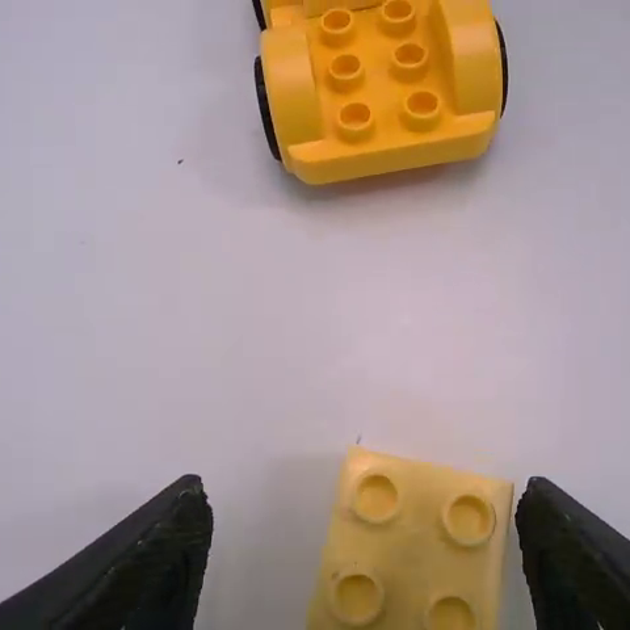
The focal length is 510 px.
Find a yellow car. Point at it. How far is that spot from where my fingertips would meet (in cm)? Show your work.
Where the fingertips would meet: pixel (361, 506), depth: about 9.5 cm
Yellow car: pixel (395, 154), depth: about 12.2 cm
Forward = object depth - fingertip depth = 12.2 - 9.5 = 2.7 cm
Right of the fingertips: about 0.8 cm
Down from the fingertips: about -7.4 cm
Straight-line distance = sqrt(forward^2 + right^2 + down^2) = sqrt(2.7^2 + 0.8^2 + (-7.4)^2) = 7.9 cm
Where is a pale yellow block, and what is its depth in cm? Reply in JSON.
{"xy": [419, 562], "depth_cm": 8.9}
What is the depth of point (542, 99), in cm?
14.6
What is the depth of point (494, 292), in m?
0.127
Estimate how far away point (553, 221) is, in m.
0.133
